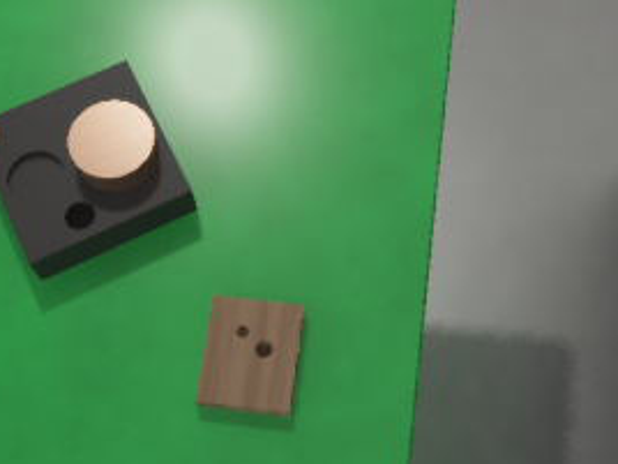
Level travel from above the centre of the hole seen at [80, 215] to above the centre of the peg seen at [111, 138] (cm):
4.8
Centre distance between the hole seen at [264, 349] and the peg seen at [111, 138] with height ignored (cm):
15.6
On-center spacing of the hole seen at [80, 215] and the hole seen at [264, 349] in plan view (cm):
14.1
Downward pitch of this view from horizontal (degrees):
68
